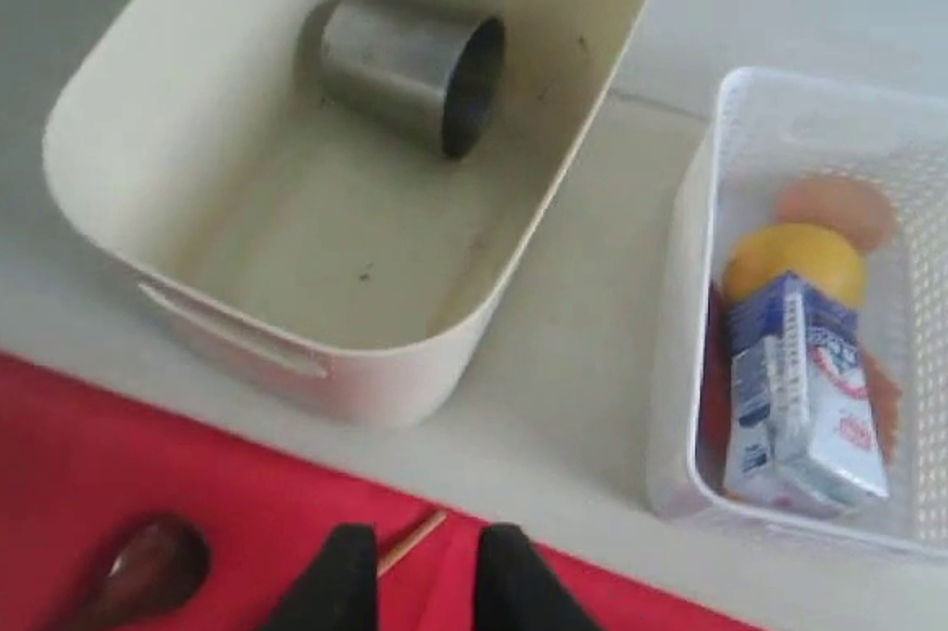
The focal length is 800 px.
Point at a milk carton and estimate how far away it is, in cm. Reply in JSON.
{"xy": [800, 392], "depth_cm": 31.6}
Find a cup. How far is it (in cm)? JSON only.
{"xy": [410, 64], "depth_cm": 40.4}
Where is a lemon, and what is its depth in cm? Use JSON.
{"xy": [793, 263], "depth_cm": 38.0}
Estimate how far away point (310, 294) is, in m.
0.423
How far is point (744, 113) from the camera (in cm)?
40.1
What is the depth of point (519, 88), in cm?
45.3
